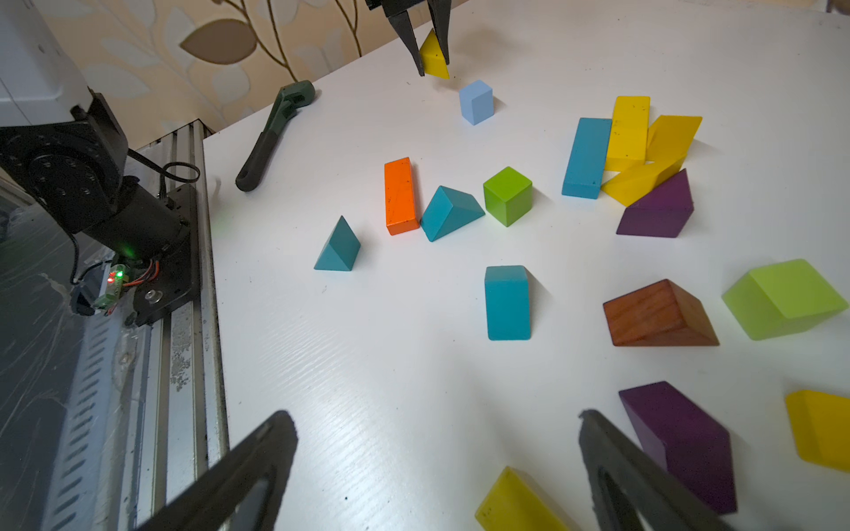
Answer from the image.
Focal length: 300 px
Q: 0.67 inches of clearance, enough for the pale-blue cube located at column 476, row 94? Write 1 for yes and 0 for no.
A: 0
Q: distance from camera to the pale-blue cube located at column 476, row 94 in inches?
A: 13.4
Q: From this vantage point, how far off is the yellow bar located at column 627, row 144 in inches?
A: 10.6
